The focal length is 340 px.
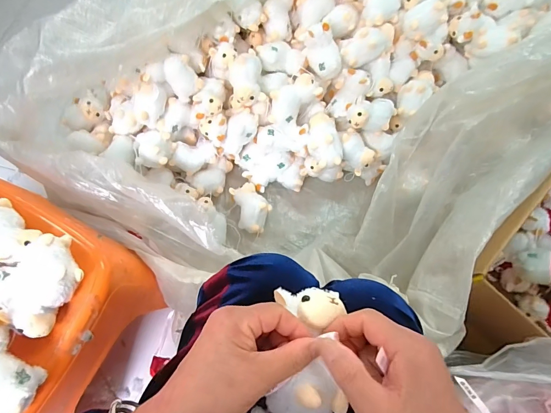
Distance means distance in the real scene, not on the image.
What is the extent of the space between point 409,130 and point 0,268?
2.614 feet

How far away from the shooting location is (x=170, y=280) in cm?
55.8

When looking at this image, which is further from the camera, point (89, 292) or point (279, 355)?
point (89, 292)

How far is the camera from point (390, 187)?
76.0 centimetres

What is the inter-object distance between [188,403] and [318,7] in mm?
816

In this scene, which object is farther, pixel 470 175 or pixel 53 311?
pixel 470 175

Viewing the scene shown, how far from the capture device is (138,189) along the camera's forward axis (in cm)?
59.1

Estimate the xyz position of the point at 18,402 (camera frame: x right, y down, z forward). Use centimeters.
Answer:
(-29.3, 22.3, 37.1)

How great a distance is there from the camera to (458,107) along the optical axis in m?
0.709

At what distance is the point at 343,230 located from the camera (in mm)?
839

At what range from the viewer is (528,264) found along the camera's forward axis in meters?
0.731

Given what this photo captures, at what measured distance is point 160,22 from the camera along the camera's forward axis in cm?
65.1

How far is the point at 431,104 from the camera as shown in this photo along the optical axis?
0.753 meters

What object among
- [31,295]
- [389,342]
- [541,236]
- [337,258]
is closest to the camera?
[389,342]

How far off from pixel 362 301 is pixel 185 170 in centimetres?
56.3

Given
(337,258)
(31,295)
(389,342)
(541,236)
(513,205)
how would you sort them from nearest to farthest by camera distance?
(389,342) < (31,295) < (513,205) < (337,258) < (541,236)

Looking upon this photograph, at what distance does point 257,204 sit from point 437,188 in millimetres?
372

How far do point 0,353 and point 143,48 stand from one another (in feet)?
1.793

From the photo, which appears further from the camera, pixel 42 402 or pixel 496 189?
pixel 496 189

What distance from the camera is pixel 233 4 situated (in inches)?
28.09

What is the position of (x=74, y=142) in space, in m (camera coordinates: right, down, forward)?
(-0.441, -0.141, 0.724)

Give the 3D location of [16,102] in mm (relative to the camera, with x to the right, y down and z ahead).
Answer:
(-514, -206, 644)

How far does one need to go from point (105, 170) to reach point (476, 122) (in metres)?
0.692
